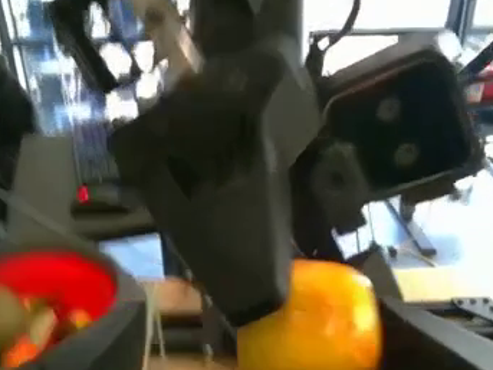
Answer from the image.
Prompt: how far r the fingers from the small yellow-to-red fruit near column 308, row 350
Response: The fingertips are 0.9 in from the small yellow-to-red fruit near column 308, row 350.

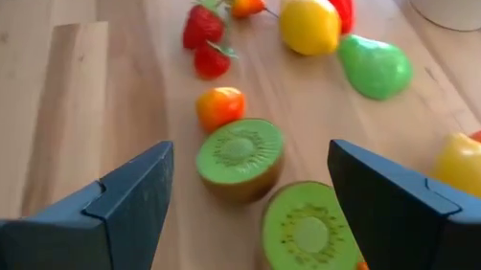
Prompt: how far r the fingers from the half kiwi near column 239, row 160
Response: The fingertips are 2.2 in from the half kiwi near column 239, row 160.

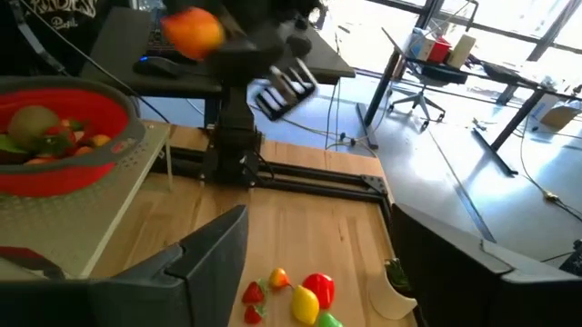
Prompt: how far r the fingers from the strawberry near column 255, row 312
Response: The fingertips are 15.7 in from the strawberry near column 255, row 312.

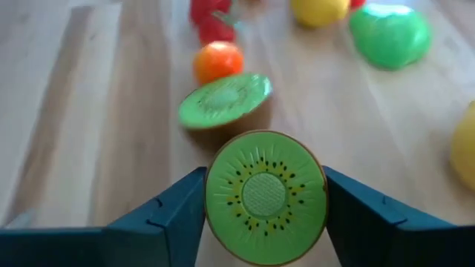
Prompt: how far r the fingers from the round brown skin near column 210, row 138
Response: The fingertips are 1.2 in from the round brown skin near column 210, row 138.

